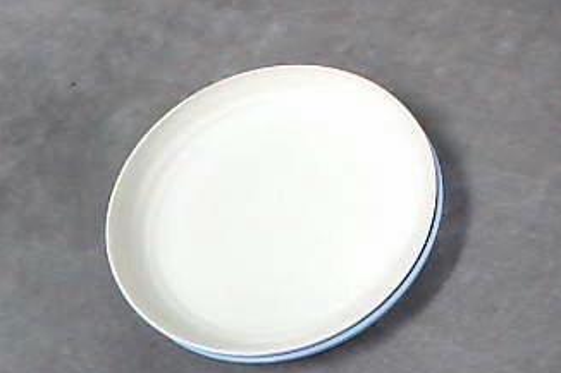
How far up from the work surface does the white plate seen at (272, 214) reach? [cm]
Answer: 2.8
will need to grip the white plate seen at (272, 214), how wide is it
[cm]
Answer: 19.8
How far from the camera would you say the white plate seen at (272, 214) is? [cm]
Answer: 48.2
